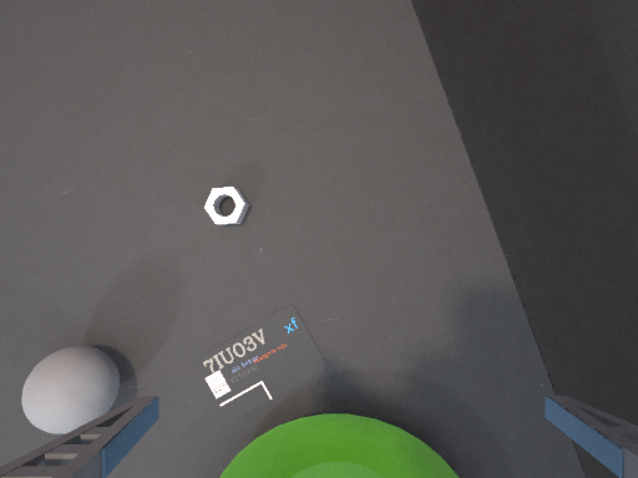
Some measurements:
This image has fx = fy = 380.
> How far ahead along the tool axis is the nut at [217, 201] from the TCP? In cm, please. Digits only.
17.2
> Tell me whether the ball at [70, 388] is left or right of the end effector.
left
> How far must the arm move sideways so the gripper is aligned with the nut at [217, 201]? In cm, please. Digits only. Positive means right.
-8.4
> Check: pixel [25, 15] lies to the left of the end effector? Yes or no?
yes
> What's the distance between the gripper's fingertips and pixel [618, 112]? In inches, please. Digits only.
16.9
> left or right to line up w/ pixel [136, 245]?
left
